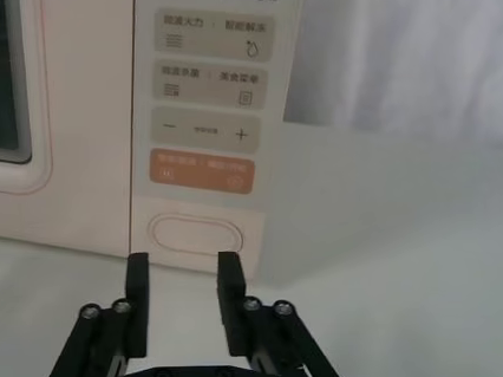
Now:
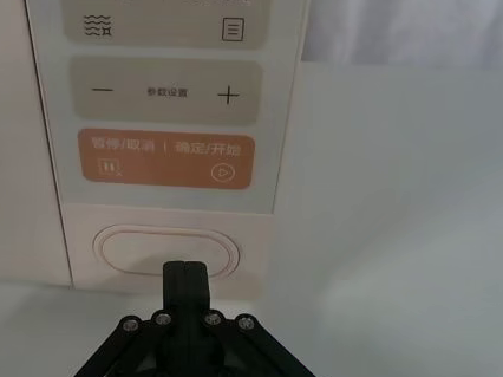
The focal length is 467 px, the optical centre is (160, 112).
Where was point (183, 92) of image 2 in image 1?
[215, 131]
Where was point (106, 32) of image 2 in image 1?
[176, 94]
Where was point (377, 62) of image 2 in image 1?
[372, 129]
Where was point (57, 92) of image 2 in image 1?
[142, 125]
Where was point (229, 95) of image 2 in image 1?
[242, 134]
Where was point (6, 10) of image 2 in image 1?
[121, 77]
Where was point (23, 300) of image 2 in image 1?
[93, 267]
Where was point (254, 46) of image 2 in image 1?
[257, 108]
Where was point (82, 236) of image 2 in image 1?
[141, 220]
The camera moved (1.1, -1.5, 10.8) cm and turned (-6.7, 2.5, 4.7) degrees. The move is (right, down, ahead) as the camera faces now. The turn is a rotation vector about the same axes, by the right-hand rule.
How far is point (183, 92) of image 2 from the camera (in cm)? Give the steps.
Same point in image 1: (215, 131)
Lens distortion: small
With the camera's turn undone = (215, 131) rotated by (6.7, -2.5, -4.7) degrees = (194, 73)
Parallax in y = 73 - 92 = -19 px
Pixels from centre = 73 - 112 = -39 px
Depth = (focal length · move down - pixels from centre · move ahead) / parallax = (467 · (-1.5) - (-39) · 10.8) / (-19) = (-700.5 - (-421.2)) / (-19) = -279.3 / (-19) = 14.7 cm
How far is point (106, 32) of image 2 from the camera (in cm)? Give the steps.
Same point in image 1: (176, 94)
Lens distortion: small
With the camera's turn undone = (176, 94) rotated by (6.7, -2.5, -4.7) degrees = (152, 38)
Parallax in x = 152 - 106 = 46 px
Pixels from centre = 152 - 160 = -8 px
Depth = (focal length · move right - pixels from centre · move ahead) / parallax = (467 · 1.1 - (-8) · 10.8) / 46 = (513.7 - (-86.4)) / 46 = 600.1 / 46 = 13.0 cm
